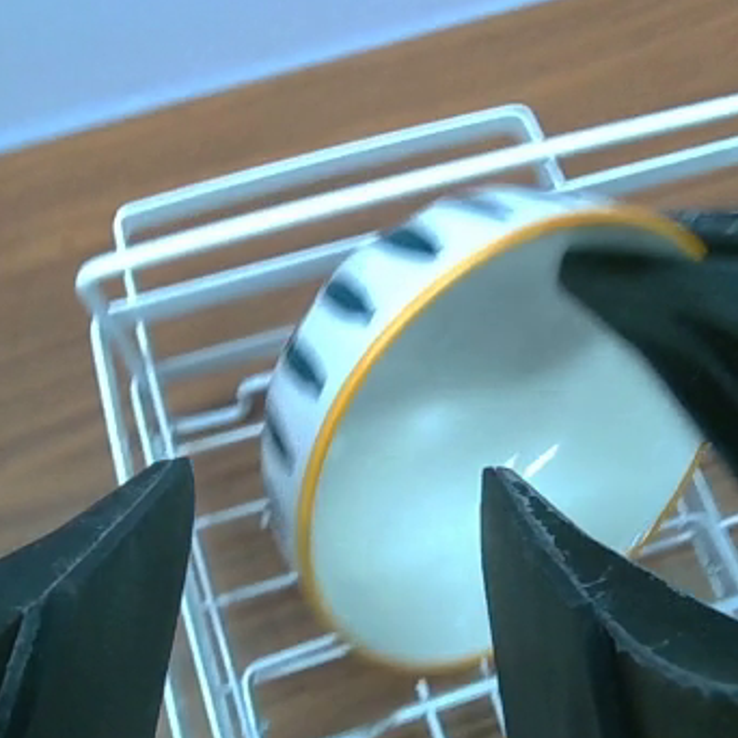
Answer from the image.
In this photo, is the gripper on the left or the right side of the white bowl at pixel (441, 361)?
left
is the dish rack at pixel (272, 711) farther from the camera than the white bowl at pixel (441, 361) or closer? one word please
farther
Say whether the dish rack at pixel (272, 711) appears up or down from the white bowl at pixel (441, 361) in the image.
down
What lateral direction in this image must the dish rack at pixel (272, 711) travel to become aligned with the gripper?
right
